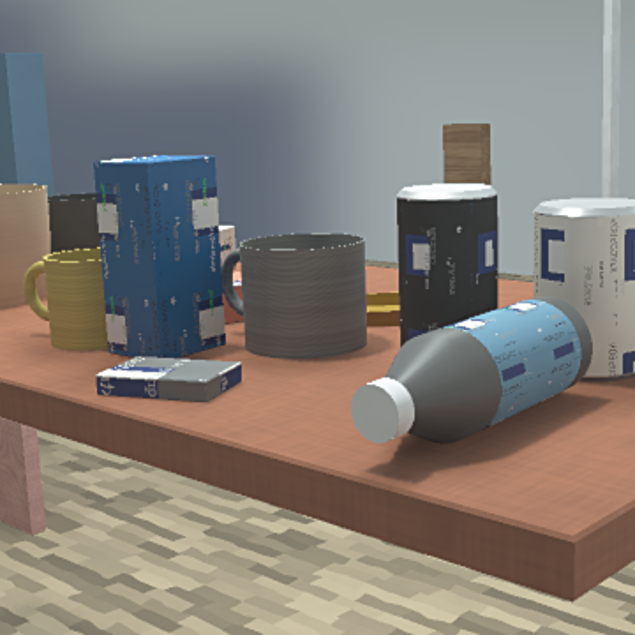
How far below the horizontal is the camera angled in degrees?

11

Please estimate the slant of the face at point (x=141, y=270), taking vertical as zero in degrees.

0

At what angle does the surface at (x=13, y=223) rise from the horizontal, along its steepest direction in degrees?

89

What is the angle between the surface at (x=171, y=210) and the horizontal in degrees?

90

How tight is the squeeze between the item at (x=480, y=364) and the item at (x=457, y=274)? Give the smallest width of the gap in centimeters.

2.4

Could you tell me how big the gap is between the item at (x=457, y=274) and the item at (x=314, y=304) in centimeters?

5.3

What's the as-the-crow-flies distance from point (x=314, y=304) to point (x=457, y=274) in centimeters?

12.4

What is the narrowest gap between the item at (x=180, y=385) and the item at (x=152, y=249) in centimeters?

3.7

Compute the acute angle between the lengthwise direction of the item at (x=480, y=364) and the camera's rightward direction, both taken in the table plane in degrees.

50

